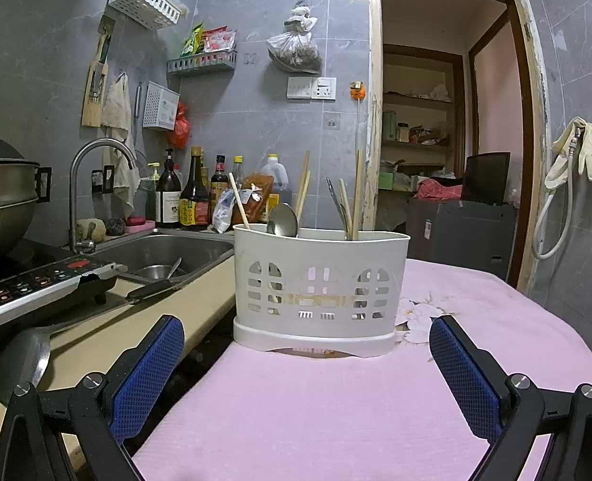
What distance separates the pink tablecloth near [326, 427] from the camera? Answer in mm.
188 millimeters.
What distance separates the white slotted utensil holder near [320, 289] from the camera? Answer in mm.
281 millimeters.
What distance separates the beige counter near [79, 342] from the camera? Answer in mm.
243 millimeters.
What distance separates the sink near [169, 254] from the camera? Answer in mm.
834 millimeters.
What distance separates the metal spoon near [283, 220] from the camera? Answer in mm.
326 millimeters.
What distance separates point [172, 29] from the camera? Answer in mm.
855 millimeters.
